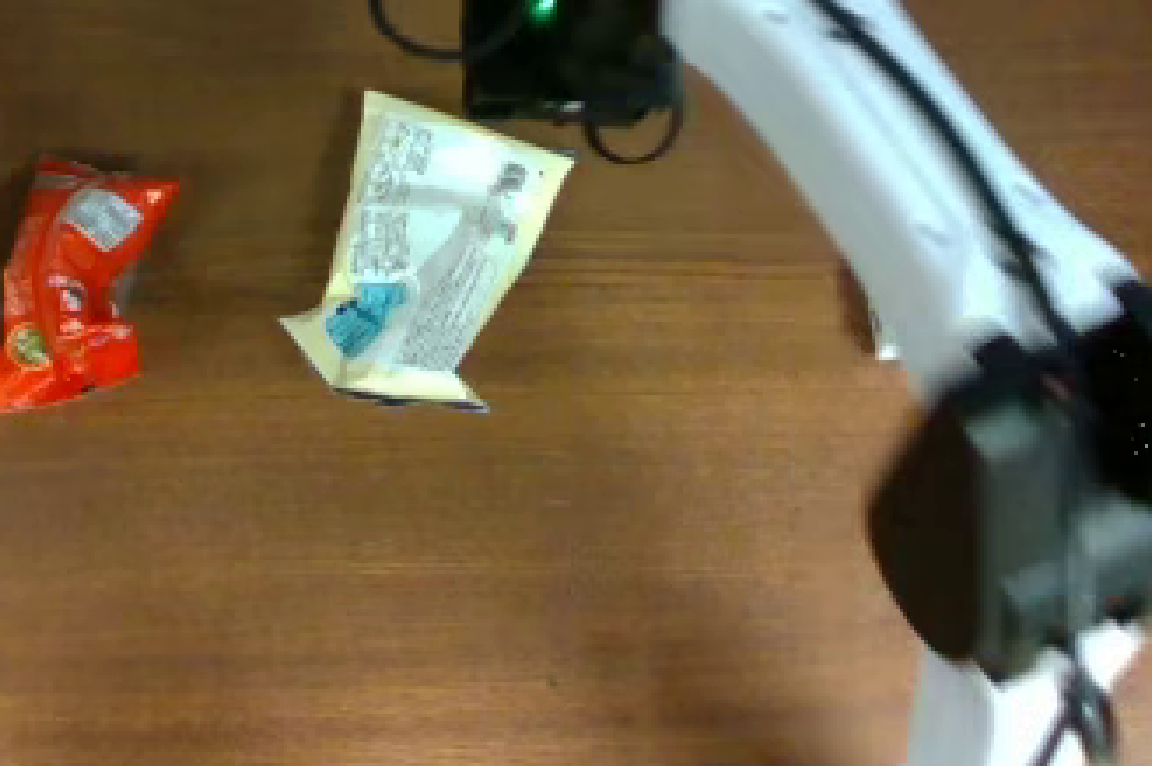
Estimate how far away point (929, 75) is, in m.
0.520
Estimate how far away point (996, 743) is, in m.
0.569
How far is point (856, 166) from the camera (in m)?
0.513
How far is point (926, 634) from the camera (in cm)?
53.7
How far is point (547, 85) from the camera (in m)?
0.737
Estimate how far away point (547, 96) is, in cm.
73.5
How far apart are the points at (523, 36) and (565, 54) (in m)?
0.033
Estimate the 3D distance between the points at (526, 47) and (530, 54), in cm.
0.4
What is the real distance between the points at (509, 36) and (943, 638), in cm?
33.0
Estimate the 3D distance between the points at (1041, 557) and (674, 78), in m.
0.324
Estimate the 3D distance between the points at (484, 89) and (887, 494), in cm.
27.7
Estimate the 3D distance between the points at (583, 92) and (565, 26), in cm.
5.0
